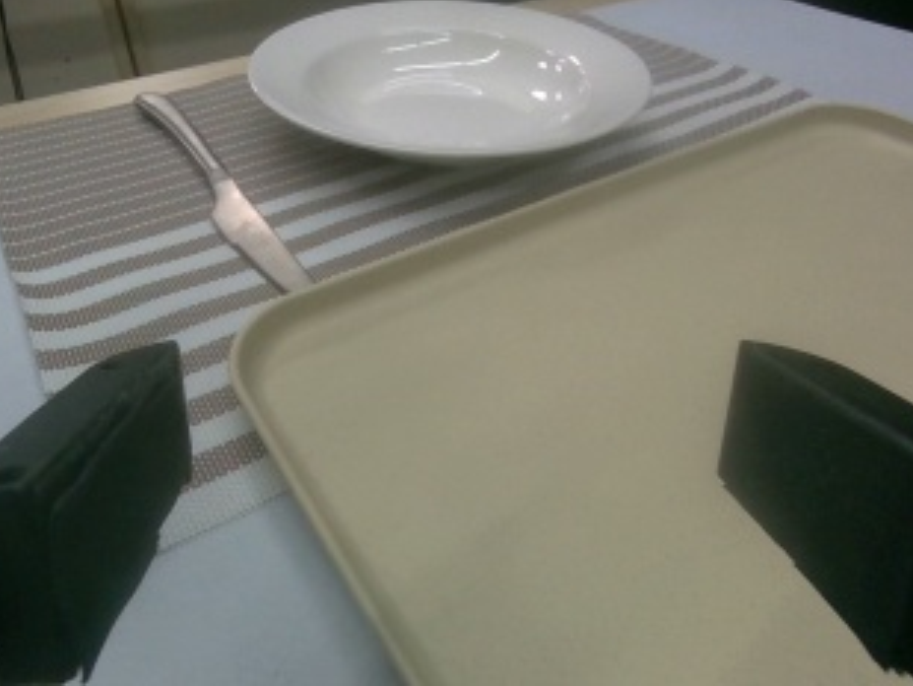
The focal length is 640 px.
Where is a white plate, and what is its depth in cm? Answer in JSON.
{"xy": [432, 81], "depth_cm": 39.1}
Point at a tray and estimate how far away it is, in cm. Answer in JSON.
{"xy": [483, 385], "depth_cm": 21.4}
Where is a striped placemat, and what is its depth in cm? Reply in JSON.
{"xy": [128, 276], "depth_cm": 25.8}
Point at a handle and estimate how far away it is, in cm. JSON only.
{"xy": [155, 104], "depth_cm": 36.4}
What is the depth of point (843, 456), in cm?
7.2
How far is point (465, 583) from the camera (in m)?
0.166
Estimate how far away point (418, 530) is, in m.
0.177
